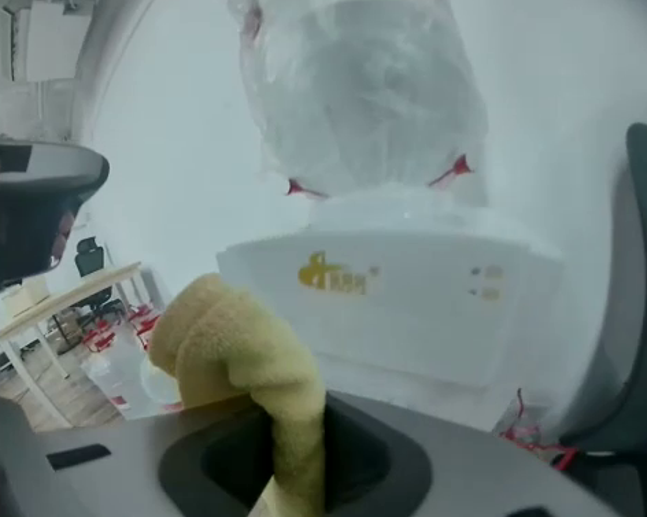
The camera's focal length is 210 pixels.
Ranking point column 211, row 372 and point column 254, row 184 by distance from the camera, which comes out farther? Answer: Of point column 211, row 372 and point column 254, row 184, the one with the larger depth is point column 254, row 184.
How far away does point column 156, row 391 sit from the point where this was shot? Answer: Point column 156, row 391 lies at roughly 0.531 m from the camera.
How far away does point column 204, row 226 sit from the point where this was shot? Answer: The estimated depth of point column 204, row 226 from the camera is 0.651 m.
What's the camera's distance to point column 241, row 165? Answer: Point column 241, row 165 lies at roughly 0.495 m from the camera.
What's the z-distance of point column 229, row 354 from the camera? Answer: From the look of it, point column 229, row 354 is 0.073 m from the camera.
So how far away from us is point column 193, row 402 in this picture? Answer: The distance from the camera to point column 193, row 402 is 0.072 m.
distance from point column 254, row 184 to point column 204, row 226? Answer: The distance separating point column 254, row 184 and point column 204, row 226 is roughly 0.293 m.
